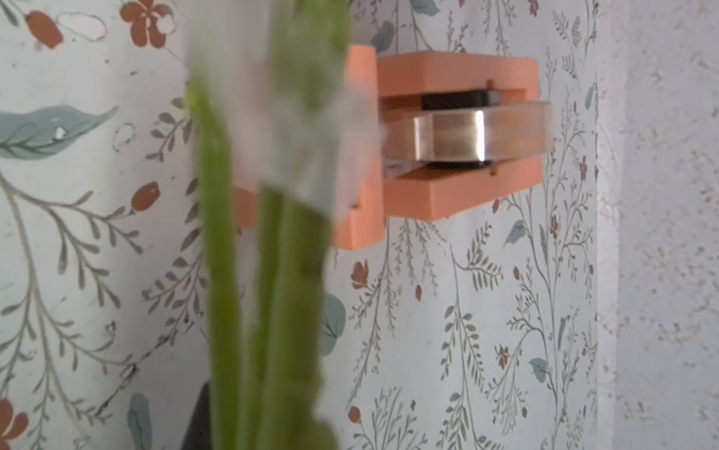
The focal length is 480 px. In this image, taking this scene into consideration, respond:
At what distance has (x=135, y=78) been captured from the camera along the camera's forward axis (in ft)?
0.391

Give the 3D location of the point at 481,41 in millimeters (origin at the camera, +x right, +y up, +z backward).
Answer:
(68, 100, -285)

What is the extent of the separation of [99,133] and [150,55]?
0.026 metres

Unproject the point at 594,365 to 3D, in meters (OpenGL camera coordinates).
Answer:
(0.187, -0.104, -0.482)

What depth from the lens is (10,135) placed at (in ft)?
0.314

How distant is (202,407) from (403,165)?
0.278 feet

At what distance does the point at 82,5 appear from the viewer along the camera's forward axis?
0.105 metres

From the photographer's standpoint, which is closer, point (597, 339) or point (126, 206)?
point (126, 206)

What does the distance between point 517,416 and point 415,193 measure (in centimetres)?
25.7

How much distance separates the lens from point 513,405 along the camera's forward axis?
347 mm

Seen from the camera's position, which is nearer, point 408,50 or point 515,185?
point 515,185

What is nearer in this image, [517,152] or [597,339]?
[517,152]

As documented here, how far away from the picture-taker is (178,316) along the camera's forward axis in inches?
5.53

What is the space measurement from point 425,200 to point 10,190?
107mm

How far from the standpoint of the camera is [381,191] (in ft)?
0.432

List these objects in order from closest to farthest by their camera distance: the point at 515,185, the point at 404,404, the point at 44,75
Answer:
the point at 44,75
the point at 515,185
the point at 404,404

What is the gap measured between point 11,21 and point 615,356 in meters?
0.546

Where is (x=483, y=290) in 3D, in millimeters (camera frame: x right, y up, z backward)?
(66, -32, -306)

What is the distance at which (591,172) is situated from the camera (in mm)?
455

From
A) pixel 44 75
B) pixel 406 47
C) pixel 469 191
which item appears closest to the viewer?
pixel 44 75

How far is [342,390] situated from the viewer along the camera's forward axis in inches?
8.17

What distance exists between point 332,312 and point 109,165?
108mm

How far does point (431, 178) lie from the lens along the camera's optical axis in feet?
0.460
